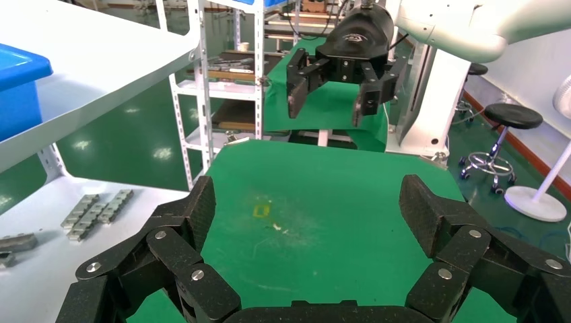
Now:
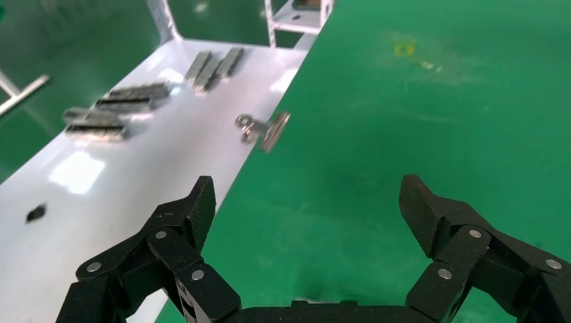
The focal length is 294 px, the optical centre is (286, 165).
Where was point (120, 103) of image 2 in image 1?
out of view
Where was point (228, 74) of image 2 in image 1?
[110, 220]
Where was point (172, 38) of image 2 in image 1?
[61, 175]
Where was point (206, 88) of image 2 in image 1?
[82, 238]
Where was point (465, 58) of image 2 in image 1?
[306, 221]
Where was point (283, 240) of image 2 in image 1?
out of view
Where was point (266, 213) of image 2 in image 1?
out of view
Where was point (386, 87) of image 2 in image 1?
[241, 251]
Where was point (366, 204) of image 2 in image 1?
out of view
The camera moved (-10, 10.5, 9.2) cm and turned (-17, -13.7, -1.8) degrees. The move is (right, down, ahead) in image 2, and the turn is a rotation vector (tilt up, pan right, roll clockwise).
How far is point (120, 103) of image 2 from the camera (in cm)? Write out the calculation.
In image 1: out of view, so can't triangulate
Estimated depth ≈ 61.3 cm
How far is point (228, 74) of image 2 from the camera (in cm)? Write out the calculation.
In image 1: (110, 220)
Lens distortion: small
Corrected for the turn = (110, 220) rotated by (17, 13.7, 1.8) degrees = (196, 127)
Disparity in y = 127 - 74 = 53 px
Pixels from centre = 127 - 165 = -38 px
Depth = (focal length × move down - pixels from centre × move ahead) / disparity = (294 × 10.5 - (-38) × 9.2) / 53 = (3087 - (-349.6)) / 53 = 3436.6 / 53 = 64.8 cm
